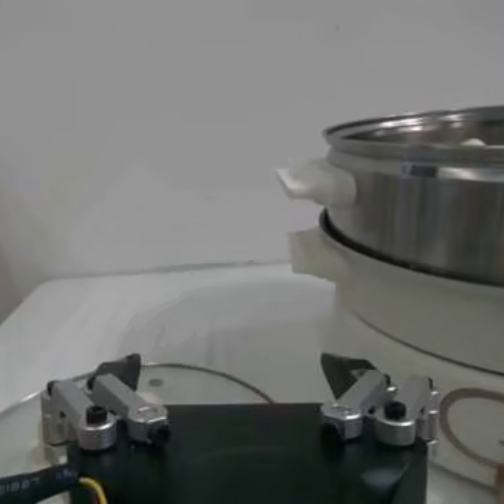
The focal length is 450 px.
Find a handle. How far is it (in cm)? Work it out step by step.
Pixel: (315, 181)
Edge pixels: (280, 182), (355, 182)
Apparent size = 355 - 280 = 75 px
True size ~ 5.1 cm
Depth = focal length * true size / apparent size = 450 * 5.1 / 75 = 30.6 cm
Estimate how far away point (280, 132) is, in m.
0.637
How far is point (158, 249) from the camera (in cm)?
70.7
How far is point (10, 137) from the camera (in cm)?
65.5
